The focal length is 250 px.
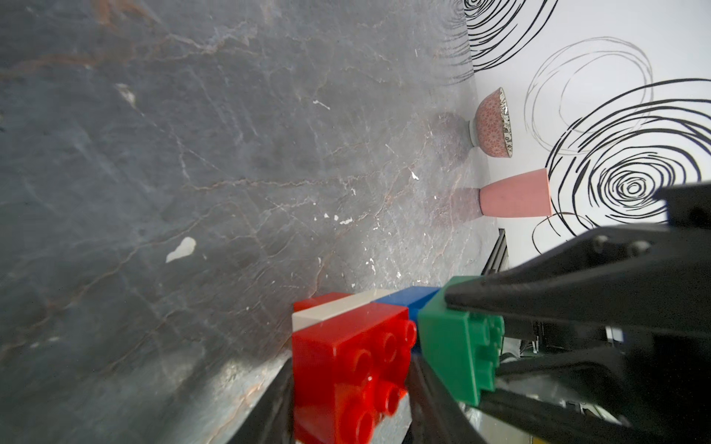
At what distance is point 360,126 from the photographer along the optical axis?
19.5 centimetres

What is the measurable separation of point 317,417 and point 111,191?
9.4cm

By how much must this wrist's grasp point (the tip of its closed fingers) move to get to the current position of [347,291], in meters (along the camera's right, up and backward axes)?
(-0.004, 0.009, -0.070)

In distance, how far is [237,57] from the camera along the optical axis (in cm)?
12.1

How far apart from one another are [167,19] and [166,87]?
1.06 inches

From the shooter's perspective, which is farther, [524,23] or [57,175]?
[524,23]

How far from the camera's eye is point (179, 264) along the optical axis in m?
0.094

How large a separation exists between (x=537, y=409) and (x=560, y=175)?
2.071ft

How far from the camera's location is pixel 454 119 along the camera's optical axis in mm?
400

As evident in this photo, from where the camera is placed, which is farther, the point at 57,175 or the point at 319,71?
the point at 319,71

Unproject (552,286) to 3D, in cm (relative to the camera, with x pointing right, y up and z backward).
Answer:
(6.5, -1.9, -8.0)

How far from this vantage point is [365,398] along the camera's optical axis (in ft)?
0.250

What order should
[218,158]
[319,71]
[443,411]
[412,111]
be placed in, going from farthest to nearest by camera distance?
[412,111] → [319,71] → [218,158] → [443,411]

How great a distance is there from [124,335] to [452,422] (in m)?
0.102

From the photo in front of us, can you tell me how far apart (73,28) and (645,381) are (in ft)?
0.770

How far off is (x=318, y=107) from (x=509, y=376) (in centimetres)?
16.8

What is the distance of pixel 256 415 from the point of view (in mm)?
65

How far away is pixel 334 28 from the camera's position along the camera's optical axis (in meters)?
0.182

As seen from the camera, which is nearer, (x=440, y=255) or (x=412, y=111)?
(x=412, y=111)

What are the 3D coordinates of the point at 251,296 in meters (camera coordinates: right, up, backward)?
(-0.046, -0.031, -0.114)

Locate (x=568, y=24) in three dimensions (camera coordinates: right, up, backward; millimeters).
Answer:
(427, 370, -489)

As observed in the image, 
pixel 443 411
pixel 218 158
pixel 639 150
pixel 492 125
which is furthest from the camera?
pixel 639 150

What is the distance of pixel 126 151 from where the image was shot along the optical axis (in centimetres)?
8.5

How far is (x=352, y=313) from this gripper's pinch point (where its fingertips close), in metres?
0.018

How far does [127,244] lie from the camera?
83mm

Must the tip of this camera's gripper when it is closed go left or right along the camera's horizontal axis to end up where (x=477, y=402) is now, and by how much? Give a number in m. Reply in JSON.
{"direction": "right", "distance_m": 0.046}

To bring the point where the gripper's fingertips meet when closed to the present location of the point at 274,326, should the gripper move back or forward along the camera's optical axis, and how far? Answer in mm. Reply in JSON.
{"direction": "forward", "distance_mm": 26}
